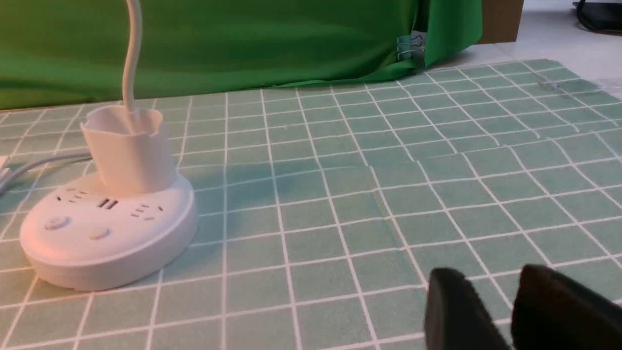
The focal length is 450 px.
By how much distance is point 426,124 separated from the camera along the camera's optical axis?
511 millimetres

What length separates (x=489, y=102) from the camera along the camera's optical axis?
545 mm

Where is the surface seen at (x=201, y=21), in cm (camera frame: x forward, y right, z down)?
(54.2, -13.0, -18.3)

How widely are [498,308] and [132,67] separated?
0.310 m

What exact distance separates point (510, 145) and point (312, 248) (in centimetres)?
24.8

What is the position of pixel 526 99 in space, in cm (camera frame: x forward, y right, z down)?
(54.8, 26.0, -9.2)

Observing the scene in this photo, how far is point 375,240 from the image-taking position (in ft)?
1.176

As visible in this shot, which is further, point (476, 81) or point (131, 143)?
point (476, 81)

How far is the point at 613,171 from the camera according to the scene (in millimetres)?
419

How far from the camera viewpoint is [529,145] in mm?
463

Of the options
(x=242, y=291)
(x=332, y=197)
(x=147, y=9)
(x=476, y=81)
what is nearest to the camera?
(x=242, y=291)

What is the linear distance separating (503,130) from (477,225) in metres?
0.169

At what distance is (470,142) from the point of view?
47.3cm

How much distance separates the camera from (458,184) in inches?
16.33

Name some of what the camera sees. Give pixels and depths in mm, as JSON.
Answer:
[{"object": "cup-shaped holder", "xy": [126, 154], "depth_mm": 351}]

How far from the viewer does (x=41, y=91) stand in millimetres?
560

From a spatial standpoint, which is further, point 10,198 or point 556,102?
point 556,102

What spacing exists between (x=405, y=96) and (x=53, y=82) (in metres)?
0.430
